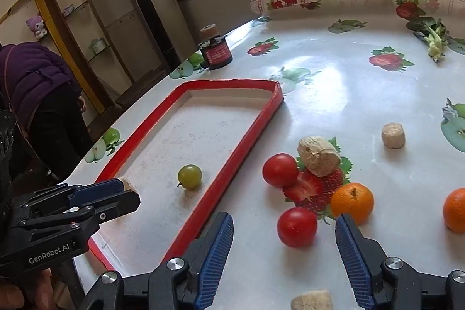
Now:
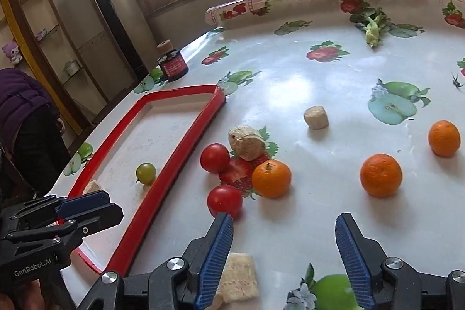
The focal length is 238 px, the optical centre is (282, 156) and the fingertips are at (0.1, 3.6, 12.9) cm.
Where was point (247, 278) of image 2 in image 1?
out of view
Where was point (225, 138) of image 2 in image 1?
[289, 145]
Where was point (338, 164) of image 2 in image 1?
[416, 192]
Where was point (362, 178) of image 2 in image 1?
[446, 213]
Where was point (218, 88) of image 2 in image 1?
[277, 85]
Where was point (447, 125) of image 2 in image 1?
out of view
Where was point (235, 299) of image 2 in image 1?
out of view
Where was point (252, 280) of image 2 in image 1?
out of view
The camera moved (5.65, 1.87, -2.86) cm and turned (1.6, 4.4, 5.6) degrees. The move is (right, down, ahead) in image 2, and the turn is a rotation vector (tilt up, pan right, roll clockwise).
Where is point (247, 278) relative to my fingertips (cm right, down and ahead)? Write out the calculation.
In image 1: out of view, so can't triangulate
Estimated depth: about 15.7 cm
Right of the camera: about -2.6 cm
Down from the camera: about 8.9 cm
From the fingertips = (right, down, depth) - fingertips = (-2.6, 8.9, 15.7) - (0.1, 3.6, 12.9) = (-2.7, 5.3, 2.8) cm
Between the fingers? no
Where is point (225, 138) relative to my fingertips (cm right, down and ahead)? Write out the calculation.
In image 1: (289, 145)
Lens distortion: small
Corrected for the turn = (289, 145) rotated by (-1.6, -4.4, -5.6) degrees = (270, 152)
Shift in x = 270 - 225 = 45 px
Pixels from centre = 270 - 282 = -12 px
Depth = (focal length * move right - pixels from centre * move ahead) / shift = (238 * 5.65 - (-12) * (-2.86)) / 45 = (1344.7 - 34.32) / 45 = 1310.38 / 45 = 29.1 cm
Right of the camera: about -7.2 cm
Down from the camera: about -2.3 cm
From the fingertips = (right, down, depth) - fingertips = (-7.2, -2.3, 29.1) - (0.1, 3.6, 12.9) = (-7.3, -5.9, 16.2) cm
Between the fingers? no
